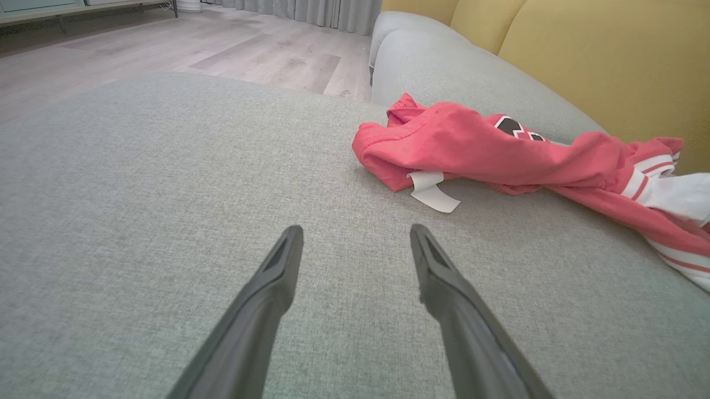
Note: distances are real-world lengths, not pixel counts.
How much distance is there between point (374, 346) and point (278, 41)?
259.8 cm

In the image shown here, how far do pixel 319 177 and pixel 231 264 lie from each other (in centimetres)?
9.5

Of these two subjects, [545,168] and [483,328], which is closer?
[483,328]

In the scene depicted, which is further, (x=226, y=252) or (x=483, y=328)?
(x=226, y=252)

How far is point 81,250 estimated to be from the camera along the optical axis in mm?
141

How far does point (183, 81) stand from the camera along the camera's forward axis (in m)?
0.344

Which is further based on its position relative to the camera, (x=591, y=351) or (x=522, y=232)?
(x=522, y=232)

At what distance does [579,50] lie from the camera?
33.26 inches

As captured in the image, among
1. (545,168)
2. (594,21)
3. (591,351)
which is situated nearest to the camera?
(591,351)

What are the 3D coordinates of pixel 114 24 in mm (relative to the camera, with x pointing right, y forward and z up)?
(-1705, 1807, 1327)

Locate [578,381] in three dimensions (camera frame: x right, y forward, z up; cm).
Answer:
(11.6, 13.4, -8.9)

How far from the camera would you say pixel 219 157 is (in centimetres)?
21.4

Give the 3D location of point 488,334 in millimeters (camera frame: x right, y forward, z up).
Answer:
(31, 61, -28)

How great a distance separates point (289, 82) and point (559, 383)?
1.621 meters

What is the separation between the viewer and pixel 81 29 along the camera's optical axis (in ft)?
5.313

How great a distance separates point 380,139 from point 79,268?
0.199 m

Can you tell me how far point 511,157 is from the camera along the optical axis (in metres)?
0.187

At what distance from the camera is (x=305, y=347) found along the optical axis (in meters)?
0.127

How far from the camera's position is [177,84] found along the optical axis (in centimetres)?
33.1

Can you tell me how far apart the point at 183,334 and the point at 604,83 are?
1.081 meters

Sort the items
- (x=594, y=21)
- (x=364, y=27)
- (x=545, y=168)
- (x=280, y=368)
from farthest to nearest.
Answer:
1. (x=364, y=27)
2. (x=594, y=21)
3. (x=545, y=168)
4. (x=280, y=368)

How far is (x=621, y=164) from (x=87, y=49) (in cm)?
220.0

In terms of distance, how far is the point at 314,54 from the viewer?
205.9cm
